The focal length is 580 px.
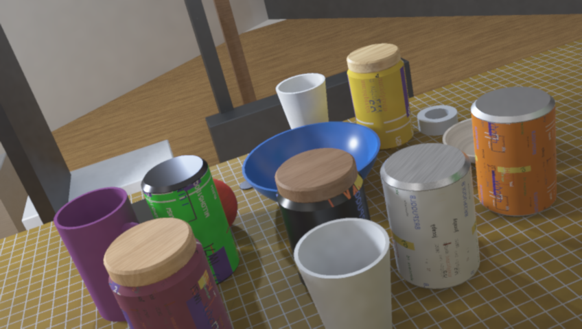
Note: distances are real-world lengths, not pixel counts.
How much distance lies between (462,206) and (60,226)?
1.158 feet

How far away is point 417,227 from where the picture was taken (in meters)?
0.47

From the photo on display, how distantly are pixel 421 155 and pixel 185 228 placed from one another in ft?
0.68

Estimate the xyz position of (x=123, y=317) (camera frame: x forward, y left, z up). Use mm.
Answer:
(562, 163, -149)

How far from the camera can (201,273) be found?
437 millimetres

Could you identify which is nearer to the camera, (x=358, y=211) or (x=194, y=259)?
(x=194, y=259)

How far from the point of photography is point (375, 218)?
61.9cm

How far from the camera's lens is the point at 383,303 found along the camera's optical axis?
17.16 inches

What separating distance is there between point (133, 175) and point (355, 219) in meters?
1.61

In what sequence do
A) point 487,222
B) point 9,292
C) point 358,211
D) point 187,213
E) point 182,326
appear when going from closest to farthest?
point 182,326 → point 358,211 → point 187,213 → point 487,222 → point 9,292

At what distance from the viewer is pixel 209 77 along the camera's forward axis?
2.28 meters

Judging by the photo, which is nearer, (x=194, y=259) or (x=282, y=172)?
(x=194, y=259)

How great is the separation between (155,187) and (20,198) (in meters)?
2.40

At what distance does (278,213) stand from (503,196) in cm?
24.9

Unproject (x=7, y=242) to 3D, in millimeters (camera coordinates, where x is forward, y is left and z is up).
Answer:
(760, 373, -103)

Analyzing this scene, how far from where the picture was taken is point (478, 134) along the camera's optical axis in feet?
1.79

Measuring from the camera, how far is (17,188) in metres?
2.66

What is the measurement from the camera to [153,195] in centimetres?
52.8

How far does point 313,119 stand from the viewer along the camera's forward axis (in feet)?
2.55

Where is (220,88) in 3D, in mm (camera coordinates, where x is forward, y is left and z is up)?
(2298, 280, 305)

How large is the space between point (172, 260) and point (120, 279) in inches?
1.58

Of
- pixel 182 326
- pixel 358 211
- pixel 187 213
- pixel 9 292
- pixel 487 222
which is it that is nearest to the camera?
pixel 182 326
